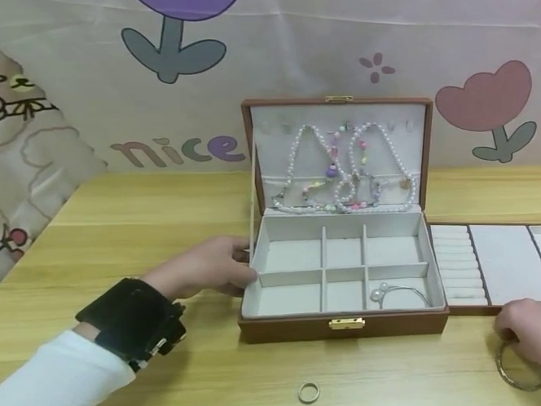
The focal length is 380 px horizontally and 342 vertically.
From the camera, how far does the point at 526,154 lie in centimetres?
59.5

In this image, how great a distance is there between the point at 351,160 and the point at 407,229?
0.143 m

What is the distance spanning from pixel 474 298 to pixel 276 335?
0.243m

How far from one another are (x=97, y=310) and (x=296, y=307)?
0.211 metres

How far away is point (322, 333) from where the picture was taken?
443mm

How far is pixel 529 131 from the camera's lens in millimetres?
555

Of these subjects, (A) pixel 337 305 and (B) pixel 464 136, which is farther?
(B) pixel 464 136

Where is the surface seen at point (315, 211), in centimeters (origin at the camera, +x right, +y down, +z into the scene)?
(6.2, 1.3, 53.0)

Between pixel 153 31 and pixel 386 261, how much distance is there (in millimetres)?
433

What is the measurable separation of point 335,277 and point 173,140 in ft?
1.207

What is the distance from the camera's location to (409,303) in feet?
1.483

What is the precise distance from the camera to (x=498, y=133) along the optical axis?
56.6cm

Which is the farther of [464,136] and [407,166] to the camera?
[464,136]

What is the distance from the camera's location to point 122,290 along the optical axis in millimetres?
367

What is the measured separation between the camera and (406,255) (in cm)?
51.0

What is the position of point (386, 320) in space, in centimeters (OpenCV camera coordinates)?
(12.5, 14.5, 40.3)

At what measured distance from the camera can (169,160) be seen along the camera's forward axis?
0.718 meters

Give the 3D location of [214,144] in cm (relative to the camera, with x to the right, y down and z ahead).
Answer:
(-8.7, -10.8, 67.2)

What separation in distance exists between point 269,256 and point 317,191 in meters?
0.122

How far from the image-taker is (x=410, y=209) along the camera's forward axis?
506mm

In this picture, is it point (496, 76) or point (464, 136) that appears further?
point (464, 136)
